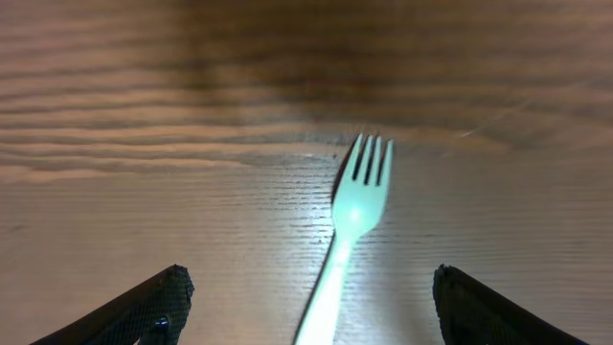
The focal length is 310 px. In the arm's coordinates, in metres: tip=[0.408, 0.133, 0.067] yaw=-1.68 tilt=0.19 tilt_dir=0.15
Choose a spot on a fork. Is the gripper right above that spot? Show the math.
Fork: pixel (350, 222)
Going straight down, the gripper lands at: (314, 196)
Offset right in the picture ≈ 0.018 m
Offset up in the picture ≈ -0.010 m
Picture right, in the arm's axes = (cos(yaw), sin(yaw)) = (cos(-1.68), sin(-1.68)) = (-0.109, -0.994)
Picture up, in the arm's axes = (-sin(yaw), cos(yaw)) = (0.994, -0.109)
Move = offset right × picture right + offset up × picture up = 0.018 × (-0.109, -0.994) + (-0.010) × (0.994, -0.109) = (-0.012, -0.017) m
Goal = tip + move = (0.408, 0.133) + (-0.012, -0.017) = (0.396, 0.116) m
Distance to move = √((-0.012)² + (-0.017)²) = 0.021 m
Lined up (within 0.02 m)? 0.021 ≥ 0.02, so no
